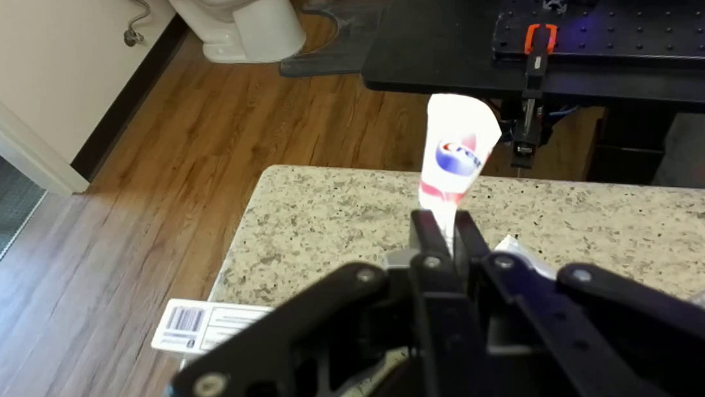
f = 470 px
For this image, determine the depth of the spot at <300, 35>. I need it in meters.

1.860 m

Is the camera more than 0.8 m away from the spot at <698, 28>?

nope

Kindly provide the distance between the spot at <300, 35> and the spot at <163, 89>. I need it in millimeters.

597 mm

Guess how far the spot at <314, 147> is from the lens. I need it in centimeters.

155.9 cm

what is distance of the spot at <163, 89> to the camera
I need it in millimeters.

1904 mm

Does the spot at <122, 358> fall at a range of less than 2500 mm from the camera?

yep

